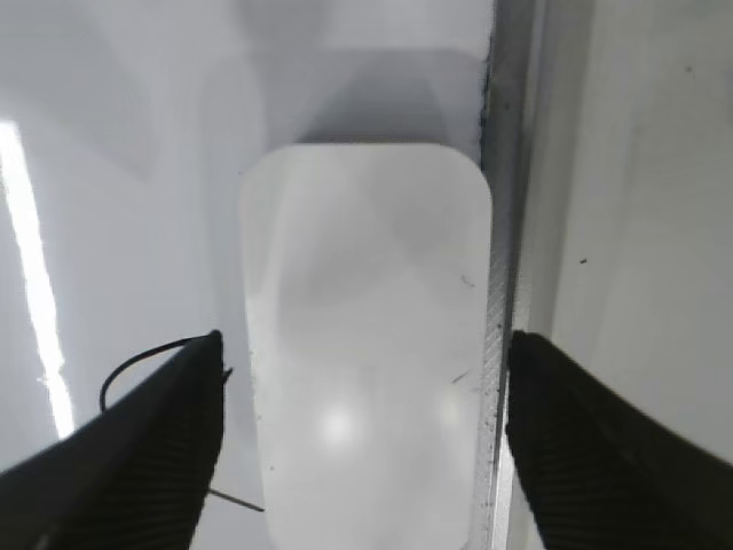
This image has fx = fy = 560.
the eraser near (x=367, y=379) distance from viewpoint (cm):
15.0
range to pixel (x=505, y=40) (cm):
14.5
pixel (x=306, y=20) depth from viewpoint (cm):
14.4
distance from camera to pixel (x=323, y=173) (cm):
13.3
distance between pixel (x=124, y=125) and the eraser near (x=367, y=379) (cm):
9.6
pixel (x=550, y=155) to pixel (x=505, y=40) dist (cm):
3.5
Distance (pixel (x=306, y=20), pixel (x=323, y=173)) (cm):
4.2
